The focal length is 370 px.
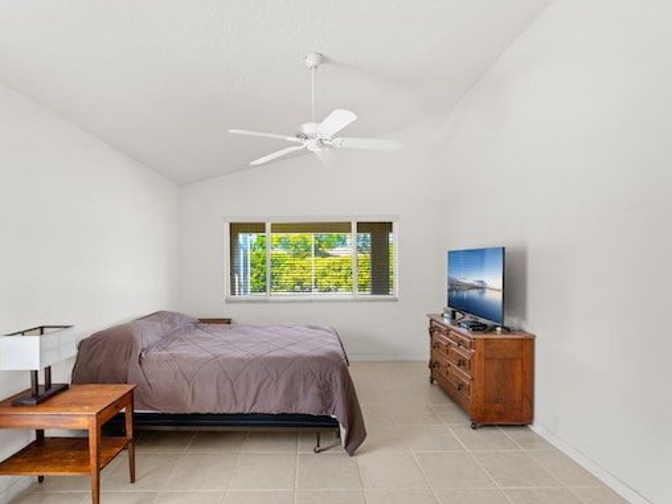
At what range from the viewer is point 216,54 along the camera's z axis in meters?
2.35

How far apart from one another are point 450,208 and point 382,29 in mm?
2822

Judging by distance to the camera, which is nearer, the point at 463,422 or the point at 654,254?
the point at 654,254

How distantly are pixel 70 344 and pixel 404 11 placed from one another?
297cm

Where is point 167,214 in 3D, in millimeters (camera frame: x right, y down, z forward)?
(-2222, -481, 4726)

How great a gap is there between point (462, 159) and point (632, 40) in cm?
232

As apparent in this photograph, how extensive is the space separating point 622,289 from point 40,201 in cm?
378

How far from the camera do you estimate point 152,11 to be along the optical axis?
1.84 m

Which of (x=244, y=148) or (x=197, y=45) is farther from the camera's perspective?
(x=244, y=148)

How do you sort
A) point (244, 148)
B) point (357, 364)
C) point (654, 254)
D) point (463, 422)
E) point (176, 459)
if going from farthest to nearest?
point (357, 364) > point (244, 148) > point (463, 422) > point (176, 459) > point (654, 254)

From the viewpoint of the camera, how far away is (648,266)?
7.00ft

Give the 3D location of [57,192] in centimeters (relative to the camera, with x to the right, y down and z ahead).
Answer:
(-205, -44, 261)

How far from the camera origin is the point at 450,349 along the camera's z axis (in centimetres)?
367

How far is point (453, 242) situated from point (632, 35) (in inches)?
113

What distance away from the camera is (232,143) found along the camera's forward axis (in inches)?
158

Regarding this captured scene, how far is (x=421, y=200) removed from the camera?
531 cm

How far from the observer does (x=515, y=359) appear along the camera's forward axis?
314 cm

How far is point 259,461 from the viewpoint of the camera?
8.46ft

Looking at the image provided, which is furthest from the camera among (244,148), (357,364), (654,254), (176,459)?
(357,364)

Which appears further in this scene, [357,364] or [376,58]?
[357,364]

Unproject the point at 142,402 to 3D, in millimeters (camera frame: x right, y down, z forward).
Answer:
(-1466, 1139, 2666)

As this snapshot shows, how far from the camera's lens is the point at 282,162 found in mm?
5224

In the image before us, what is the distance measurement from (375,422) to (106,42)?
3353 millimetres
